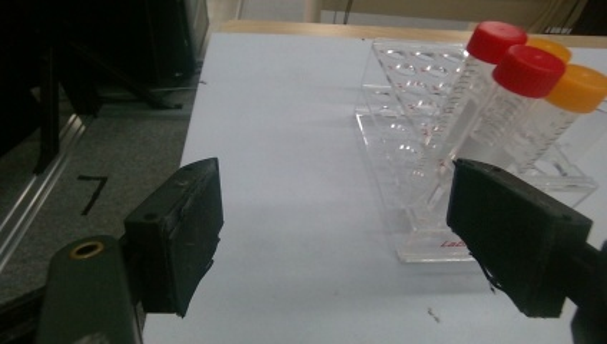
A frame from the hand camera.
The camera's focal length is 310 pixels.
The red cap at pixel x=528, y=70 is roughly 0.022 metres across.
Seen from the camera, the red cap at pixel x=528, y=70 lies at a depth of 0.117 metres.
